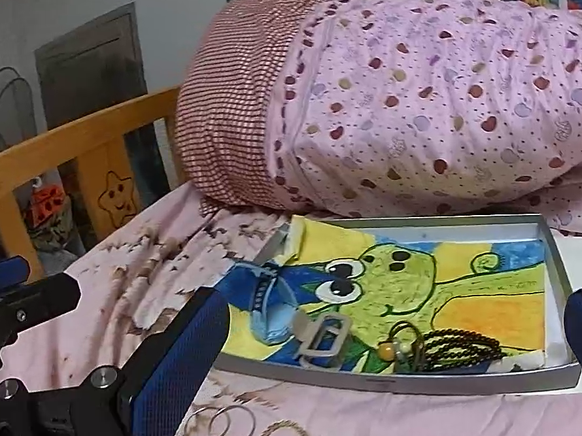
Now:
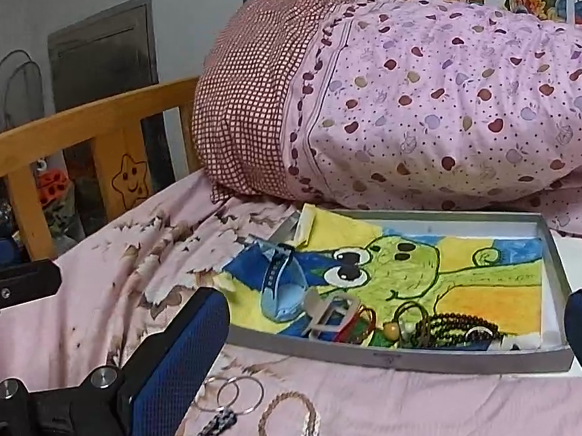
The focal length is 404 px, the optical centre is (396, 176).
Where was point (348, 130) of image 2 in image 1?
[334, 136]
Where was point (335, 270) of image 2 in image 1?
[327, 285]
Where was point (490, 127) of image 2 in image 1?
[483, 126]
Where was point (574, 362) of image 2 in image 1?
[581, 376]
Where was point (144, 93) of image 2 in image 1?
[127, 106]
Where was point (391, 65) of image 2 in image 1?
[376, 63]
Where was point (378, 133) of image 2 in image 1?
[364, 138]
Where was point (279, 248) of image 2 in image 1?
[264, 269]
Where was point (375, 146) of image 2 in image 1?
[362, 152]
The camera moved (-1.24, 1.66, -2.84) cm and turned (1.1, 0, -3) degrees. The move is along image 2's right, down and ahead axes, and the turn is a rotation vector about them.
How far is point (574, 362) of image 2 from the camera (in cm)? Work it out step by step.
Match in image 1: (581, 376)
Lens distortion: too large to triangulate
Depth by eye ~ 31.4 cm
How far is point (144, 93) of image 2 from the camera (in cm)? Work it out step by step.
Match in image 1: (127, 106)
Lens distortion: too large to triangulate
Depth by eye ~ 63.8 cm
